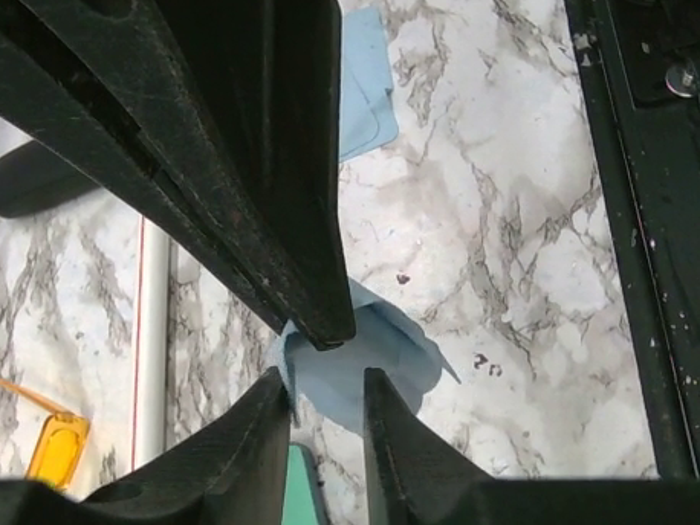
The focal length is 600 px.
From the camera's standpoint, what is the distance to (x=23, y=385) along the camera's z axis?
49.7 centimetres

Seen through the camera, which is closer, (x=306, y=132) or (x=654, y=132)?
(x=306, y=132)

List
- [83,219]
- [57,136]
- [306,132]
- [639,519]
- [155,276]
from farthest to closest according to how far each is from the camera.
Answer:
1. [83,219]
2. [155,276]
3. [306,132]
4. [57,136]
5. [639,519]

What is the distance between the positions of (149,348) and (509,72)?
337mm

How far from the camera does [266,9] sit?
0.395ft

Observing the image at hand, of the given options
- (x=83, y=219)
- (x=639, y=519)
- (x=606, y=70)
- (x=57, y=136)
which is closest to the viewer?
(x=639, y=519)

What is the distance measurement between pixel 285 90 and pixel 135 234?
0.413 m

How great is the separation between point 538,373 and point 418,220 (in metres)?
0.137

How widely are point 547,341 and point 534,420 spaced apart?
5.1cm

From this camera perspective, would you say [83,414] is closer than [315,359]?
No

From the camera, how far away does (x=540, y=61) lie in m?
0.448

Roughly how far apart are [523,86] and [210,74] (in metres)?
0.380

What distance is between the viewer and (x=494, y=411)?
37.3 cm

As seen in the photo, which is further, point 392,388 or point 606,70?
point 606,70

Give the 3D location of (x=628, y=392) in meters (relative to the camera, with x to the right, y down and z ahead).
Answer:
(0.168, 0.079, 0.353)

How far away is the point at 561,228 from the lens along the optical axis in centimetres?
40.1

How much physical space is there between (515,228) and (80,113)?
346mm

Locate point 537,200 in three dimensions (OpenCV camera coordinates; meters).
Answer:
(0.128, -0.042, 0.412)

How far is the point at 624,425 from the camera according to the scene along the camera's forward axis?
0.348m

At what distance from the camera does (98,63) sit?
0.096m

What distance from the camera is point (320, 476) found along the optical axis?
393 millimetres

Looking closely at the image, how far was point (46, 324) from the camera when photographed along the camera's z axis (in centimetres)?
51.0

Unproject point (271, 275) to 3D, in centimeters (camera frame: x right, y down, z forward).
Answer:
(-1.6, 0.3, 11.9)
